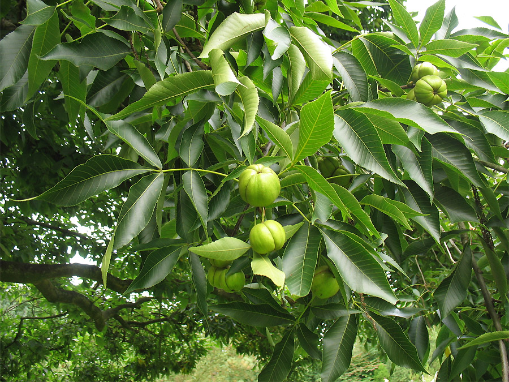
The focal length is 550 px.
- Depth estimate for the drooping leaf at (91, 179), please.
- Maybe 55.2 centimeters.
- Compute the norm of the vector from the cluster of green fruit at (262, 196) to the drooping leaf at (91, 179).
- Somewhere around 17.3 centimeters.
- Not the pixel distance, the real one: how far is the green hickory nut at (259, 185) from pixel (136, 201)?
- approx 12.7 centimeters
